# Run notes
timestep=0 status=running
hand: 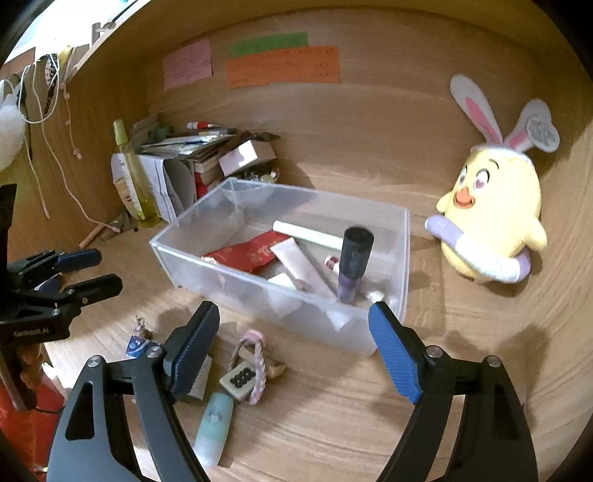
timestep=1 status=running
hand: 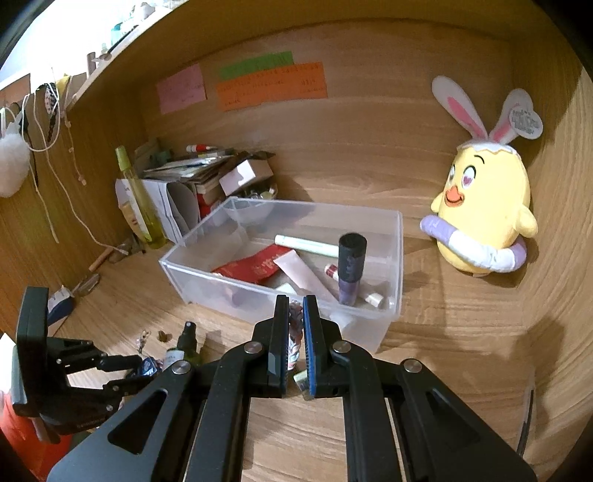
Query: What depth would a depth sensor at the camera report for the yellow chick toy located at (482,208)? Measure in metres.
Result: ~0.186 metres
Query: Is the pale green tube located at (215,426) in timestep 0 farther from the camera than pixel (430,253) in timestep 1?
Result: nope
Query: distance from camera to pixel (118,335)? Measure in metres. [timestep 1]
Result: ~0.244 metres
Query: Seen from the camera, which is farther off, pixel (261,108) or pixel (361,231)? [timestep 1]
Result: pixel (261,108)
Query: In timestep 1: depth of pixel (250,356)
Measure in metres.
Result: ~0.075 metres
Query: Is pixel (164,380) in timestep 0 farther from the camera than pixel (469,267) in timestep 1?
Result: nope
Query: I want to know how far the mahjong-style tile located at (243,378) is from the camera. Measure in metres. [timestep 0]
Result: ~0.166 metres
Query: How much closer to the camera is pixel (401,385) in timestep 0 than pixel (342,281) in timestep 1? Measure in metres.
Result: 0.158 metres
